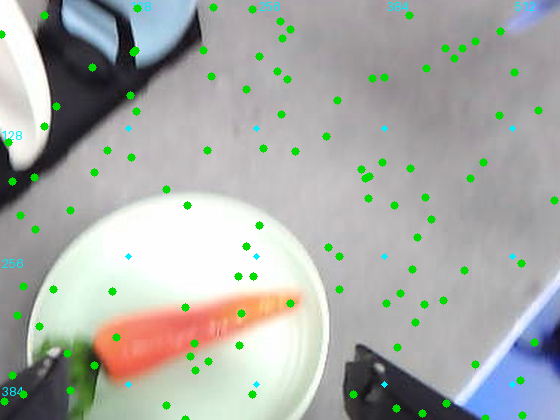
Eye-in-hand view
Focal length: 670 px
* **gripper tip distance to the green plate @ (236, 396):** 324 millimetres
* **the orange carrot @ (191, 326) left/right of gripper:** Left
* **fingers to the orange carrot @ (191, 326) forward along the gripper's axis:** 287 millimetres
